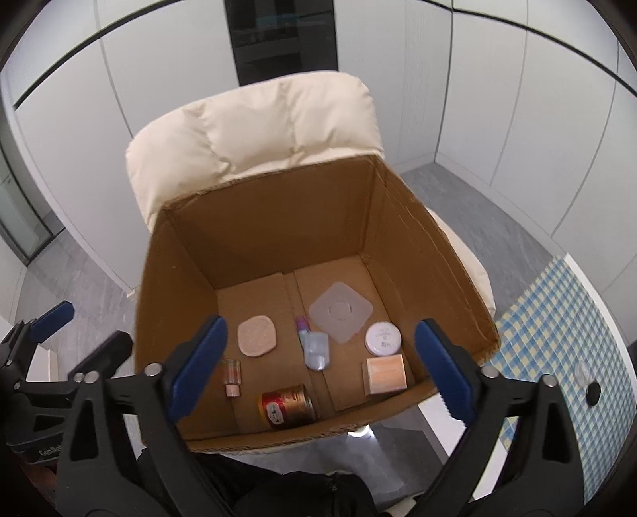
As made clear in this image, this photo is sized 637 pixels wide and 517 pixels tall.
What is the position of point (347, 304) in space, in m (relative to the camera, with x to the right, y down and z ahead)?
(0.044, 0.084, 0.376)

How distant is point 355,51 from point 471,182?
3.323 ft

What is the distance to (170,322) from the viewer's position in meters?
0.23

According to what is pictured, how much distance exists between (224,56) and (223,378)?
0.82m

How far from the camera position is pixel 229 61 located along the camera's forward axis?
54.1 centimetres

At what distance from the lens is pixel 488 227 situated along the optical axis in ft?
3.43

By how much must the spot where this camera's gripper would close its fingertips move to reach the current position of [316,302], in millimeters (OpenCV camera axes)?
(-5, 44, 250)

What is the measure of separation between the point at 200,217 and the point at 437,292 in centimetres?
31.0

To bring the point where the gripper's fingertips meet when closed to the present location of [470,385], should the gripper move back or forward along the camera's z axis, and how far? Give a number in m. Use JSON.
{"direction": "back", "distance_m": 0.069}

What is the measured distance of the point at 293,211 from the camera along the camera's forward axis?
0.34 meters

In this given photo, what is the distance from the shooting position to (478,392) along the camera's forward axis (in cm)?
5.7

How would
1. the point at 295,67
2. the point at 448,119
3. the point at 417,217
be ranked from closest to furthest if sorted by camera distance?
the point at 417,217 → the point at 295,67 → the point at 448,119

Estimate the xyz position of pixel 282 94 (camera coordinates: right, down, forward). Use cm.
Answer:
(-7.2, -31.0, 41.1)

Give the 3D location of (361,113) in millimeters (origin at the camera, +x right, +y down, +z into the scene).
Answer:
(83, -269, 423)

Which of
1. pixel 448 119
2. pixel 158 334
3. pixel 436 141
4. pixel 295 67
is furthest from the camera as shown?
pixel 436 141

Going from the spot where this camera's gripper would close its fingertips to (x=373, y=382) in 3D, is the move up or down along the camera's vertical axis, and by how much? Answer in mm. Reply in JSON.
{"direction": "down", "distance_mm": 138}

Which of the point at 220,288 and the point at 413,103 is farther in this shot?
the point at 413,103

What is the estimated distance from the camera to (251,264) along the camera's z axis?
404 mm

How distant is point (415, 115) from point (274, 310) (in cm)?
121.4

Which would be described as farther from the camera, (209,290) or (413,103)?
(413,103)

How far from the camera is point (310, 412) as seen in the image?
10.07 inches

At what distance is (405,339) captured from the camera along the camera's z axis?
1.132ft

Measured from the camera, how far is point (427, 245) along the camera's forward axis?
0.818 feet

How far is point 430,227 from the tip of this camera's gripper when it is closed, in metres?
0.17

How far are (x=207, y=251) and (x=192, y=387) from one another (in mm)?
310

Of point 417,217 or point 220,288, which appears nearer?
point 417,217

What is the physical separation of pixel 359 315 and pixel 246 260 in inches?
7.96
